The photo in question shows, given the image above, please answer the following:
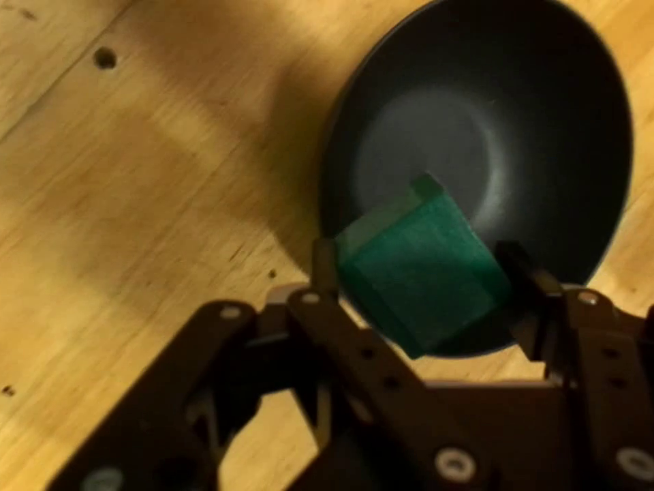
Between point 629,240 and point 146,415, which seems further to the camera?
point 629,240

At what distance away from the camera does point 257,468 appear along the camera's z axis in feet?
0.94

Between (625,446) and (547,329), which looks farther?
(547,329)

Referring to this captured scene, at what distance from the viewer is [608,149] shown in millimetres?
229

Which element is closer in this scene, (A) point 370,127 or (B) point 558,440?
(B) point 558,440

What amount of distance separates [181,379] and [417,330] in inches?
3.33

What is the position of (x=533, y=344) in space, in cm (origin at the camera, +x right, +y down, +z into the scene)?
(5.8, 2.8, 14.0)

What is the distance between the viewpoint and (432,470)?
68 millimetres

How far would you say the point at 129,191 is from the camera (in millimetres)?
238

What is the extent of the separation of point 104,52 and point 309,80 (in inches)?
3.72

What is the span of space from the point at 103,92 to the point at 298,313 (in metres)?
0.17

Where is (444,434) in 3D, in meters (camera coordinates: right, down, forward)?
(0.017, 0.028, 0.073)

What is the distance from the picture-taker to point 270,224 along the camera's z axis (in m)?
0.26

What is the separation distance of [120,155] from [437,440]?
209mm

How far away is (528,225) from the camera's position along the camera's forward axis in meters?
0.26

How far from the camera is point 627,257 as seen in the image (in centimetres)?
33.2

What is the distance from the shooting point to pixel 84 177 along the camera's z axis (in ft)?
0.76

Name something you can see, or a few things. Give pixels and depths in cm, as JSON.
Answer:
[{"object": "green cube", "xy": [430, 259], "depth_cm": 15.0}, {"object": "black bowl", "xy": [553, 136], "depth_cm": 24.4}, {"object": "bench", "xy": [96, 198], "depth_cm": 23.5}]
